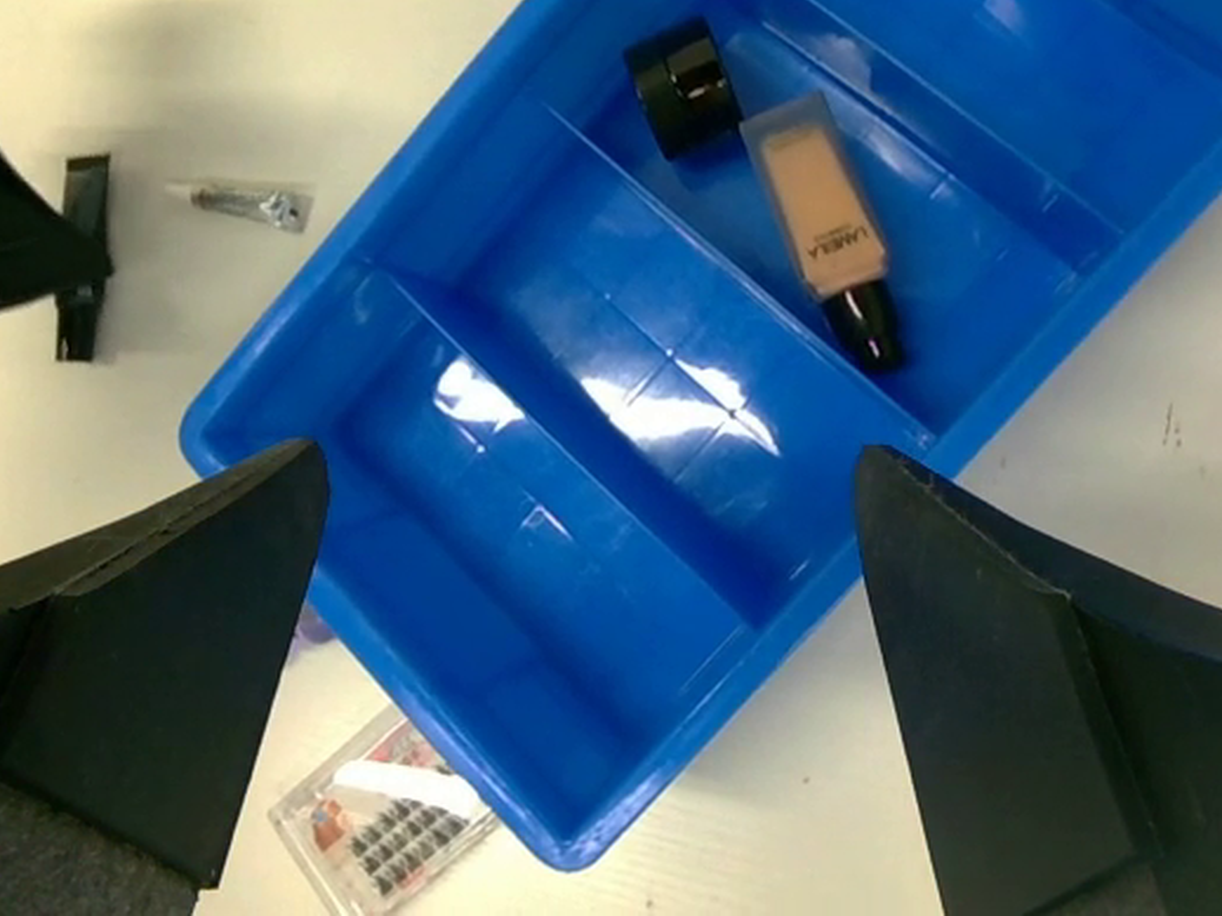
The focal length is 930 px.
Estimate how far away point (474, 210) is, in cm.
35.1
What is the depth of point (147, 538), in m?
0.100
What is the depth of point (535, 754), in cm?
30.0
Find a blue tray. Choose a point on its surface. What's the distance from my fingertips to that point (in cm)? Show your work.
Where the fingertips would meet: pixel (584, 463), depth ≈ 14.9 cm
Blue tray: pixel (570, 385), depth ≈ 36.8 cm
Ahead = object depth − fingertip depth = 36.8 − 14.9 = 21.9 cm
Right of the fingertips ≈ -1.4 cm
Down from the fingertips ≈ -0.3 cm
Distance = √(ahead² + right² + down²) = √(21.9² + (-1.4)² + (-0.3)²) = 21.9 cm
